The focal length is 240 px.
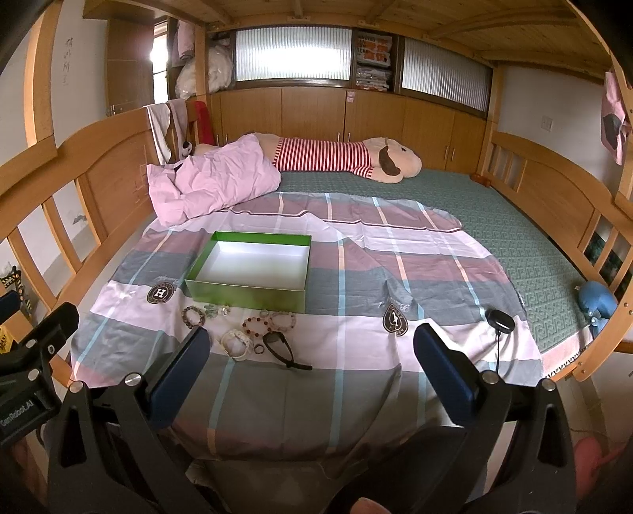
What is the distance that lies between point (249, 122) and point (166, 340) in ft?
4.376

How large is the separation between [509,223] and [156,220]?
1.628 meters

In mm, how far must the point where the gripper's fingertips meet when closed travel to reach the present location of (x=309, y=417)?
318

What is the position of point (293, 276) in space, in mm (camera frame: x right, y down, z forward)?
(-49, 47, 619)

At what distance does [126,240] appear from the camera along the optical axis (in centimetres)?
67.4

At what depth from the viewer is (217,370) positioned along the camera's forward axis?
405 millimetres

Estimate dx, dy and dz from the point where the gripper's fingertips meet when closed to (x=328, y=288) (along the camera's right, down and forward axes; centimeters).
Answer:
(3.8, 4.0, 46.2)

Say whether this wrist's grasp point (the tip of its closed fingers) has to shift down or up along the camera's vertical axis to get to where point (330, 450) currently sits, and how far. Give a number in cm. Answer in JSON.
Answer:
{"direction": "down", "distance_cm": 27.4}

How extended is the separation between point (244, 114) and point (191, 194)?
789 mm

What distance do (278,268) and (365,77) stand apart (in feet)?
4.973

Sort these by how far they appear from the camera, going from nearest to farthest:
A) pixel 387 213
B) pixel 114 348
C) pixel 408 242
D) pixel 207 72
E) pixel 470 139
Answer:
1. pixel 114 348
2. pixel 408 242
3. pixel 387 213
4. pixel 207 72
5. pixel 470 139

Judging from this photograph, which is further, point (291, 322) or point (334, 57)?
point (334, 57)

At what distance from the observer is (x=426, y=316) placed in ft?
1.649

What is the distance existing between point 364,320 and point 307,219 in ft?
1.413

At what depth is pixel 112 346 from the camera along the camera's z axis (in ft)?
1.296

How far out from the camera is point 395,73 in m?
1.145

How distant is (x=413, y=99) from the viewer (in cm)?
120.0

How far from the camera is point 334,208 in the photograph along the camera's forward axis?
917 millimetres

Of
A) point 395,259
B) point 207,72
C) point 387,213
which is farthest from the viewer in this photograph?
point 207,72

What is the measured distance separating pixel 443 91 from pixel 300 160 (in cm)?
111.1

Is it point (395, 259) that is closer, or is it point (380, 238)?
point (395, 259)

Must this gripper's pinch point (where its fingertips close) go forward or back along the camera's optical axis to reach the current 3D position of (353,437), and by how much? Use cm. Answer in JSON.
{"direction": "forward", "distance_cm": 18.8}

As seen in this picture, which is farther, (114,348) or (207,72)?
(207,72)

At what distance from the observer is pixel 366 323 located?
50.8cm

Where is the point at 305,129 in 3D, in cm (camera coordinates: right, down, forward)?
(-4.4, -78.5, 134.3)

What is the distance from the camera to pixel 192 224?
2.628 feet

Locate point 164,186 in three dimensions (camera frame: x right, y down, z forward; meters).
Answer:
(-0.565, -0.272, 0.775)
